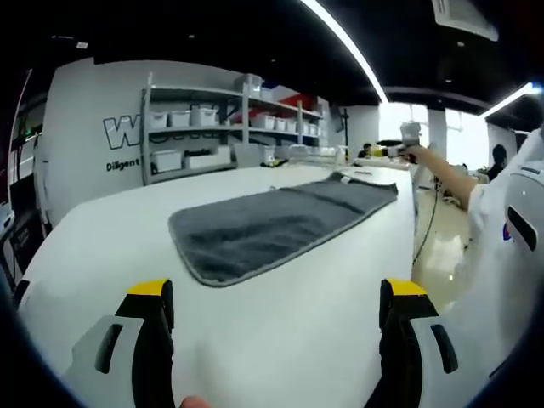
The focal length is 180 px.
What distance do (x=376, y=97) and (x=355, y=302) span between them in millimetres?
6541

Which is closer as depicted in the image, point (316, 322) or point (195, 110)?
point (316, 322)

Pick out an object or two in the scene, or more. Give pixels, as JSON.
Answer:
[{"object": "long light strip", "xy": [353, 48]}]

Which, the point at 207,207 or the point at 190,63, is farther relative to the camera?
the point at 190,63

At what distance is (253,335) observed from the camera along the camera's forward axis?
128 millimetres

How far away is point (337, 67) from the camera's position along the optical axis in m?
3.156

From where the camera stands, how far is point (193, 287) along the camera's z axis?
0.182m

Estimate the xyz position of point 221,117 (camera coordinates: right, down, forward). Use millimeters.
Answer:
(-997, -1580, 2921)

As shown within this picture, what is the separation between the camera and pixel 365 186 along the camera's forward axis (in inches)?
26.63

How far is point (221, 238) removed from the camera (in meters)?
0.292

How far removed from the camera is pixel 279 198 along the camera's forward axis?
52.1cm

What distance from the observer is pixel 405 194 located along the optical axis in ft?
1.943

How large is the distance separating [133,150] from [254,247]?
2.699 metres

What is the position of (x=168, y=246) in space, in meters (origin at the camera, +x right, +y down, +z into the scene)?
(-0.186, 0.074, 0.267)

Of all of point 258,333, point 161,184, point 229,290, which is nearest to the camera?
point 258,333

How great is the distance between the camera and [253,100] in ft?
9.121

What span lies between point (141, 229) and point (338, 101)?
262.91 inches

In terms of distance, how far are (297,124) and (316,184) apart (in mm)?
3460
